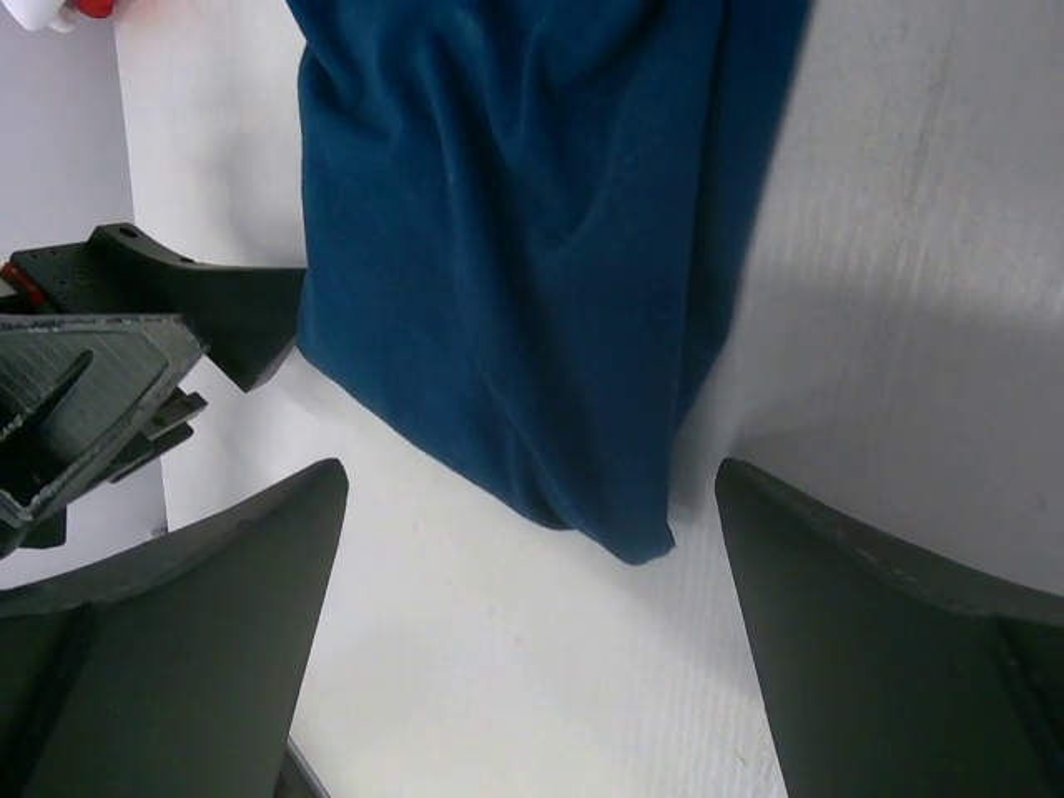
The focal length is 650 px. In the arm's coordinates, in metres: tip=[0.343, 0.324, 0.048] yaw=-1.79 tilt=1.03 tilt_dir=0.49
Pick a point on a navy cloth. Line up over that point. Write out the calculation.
Navy cloth: pixel (516, 295)
Where the gripper would land: (564, 474)
Gap right in the picture ≈ -0.014 m
Gap up in the picture ≈ 0.043 m
Picture right, in the arm's axes = (cos(yaw), sin(yaw)) = (cos(-1.79), sin(-1.79)) = (-0.217, -0.976)
Picture up, in the arm's axes = (-sin(yaw), cos(yaw)) = (0.976, -0.217)
Move = gap right × picture right + gap up × picture up = -0.014 × (-0.217, -0.976) + 0.043 × (0.976, -0.217) = (0.045, 0.004) m
New position = tip + move = (0.343, 0.324) + (0.045, 0.004) = (0.388, 0.328) m
Length of the move = √(0.045² + 0.004²) = 0.045 m
Lined up to begin with (within 0.02 m)? 0.045 ≥ 0.02, so no
